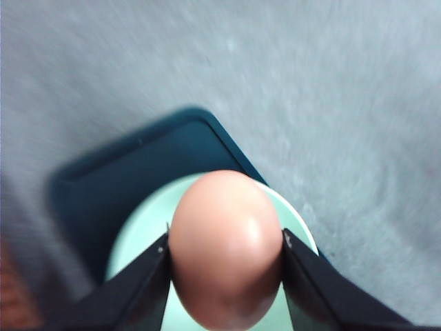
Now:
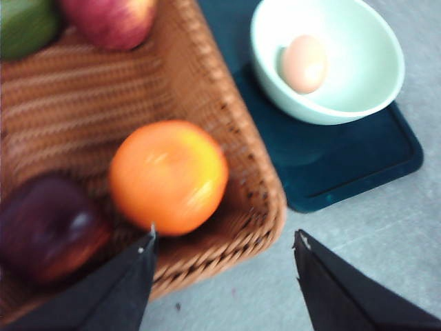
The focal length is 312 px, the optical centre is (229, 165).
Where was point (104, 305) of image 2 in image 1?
on the gripper
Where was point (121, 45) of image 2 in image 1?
out of view
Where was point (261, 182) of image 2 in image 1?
out of view
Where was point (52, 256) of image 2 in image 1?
out of view
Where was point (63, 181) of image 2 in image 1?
out of view
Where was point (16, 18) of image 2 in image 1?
out of view
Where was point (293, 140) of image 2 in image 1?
out of view
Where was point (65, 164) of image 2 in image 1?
out of view
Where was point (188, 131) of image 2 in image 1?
out of view
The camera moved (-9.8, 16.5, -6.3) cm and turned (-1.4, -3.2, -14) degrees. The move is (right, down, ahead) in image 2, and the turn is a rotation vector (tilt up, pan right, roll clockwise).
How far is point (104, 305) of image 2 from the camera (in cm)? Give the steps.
Match in image 1: it moves with the camera, so can't triangulate
Depth: about 8.1 cm
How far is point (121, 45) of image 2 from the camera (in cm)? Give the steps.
Match in image 1: out of view, so can't triangulate
Depth: about 25.7 cm
